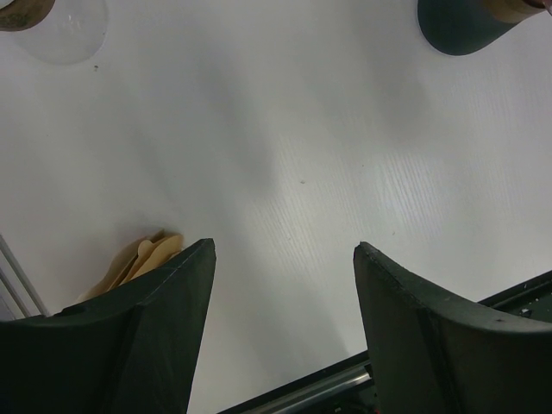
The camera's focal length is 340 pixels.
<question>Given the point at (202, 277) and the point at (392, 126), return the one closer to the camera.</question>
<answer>The point at (202, 277)</answer>
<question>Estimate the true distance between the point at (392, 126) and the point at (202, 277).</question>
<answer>11.3 in</answer>
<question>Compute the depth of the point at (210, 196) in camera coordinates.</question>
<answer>13.4 in</answer>
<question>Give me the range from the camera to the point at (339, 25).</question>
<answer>12.7 in</answer>
